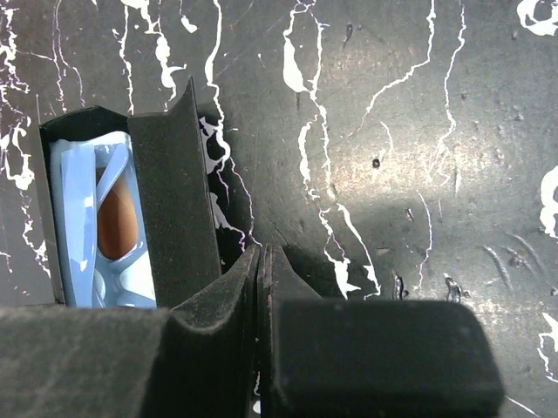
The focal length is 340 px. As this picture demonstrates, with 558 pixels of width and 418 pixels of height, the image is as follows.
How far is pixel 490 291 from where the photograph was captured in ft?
0.457

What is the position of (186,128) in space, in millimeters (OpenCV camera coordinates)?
(-44, -40, 162)

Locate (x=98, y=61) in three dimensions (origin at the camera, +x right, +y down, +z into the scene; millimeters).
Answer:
(-106, -88, 197)

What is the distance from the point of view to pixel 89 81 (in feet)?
0.654

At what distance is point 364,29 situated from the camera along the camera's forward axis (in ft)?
0.503

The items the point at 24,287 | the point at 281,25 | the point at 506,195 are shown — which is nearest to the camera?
the point at 506,195

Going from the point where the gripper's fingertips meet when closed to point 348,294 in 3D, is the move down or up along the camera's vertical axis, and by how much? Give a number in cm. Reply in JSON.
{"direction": "down", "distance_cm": 2.1}

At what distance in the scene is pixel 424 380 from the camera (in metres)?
0.030

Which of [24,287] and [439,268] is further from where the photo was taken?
[24,287]

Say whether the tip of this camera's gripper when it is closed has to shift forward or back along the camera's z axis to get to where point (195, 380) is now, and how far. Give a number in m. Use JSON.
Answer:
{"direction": "back", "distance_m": 0.106}

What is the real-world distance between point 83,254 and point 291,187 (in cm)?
10.2

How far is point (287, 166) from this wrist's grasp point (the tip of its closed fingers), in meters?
0.043

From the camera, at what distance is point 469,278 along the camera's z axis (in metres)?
0.141

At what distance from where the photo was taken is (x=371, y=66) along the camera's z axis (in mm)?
152

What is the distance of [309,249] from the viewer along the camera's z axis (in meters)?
0.161

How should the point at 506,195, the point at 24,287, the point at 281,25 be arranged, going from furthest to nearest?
the point at 24,287, the point at 281,25, the point at 506,195

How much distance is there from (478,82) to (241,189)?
0.114 m

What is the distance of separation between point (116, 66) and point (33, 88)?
6.4 centimetres

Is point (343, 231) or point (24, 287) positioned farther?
point (24, 287)

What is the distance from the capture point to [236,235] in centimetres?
17.2

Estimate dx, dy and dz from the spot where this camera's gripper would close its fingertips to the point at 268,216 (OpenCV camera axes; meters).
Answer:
(0.003, -0.015, 0.018)

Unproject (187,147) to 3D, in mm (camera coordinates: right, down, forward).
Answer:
(-44, -31, 162)

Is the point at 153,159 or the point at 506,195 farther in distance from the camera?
the point at 153,159

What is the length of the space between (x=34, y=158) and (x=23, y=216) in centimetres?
7.6

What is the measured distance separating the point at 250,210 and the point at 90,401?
0.468 ft

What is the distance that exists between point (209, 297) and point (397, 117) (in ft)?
0.370

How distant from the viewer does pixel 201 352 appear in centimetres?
4.5
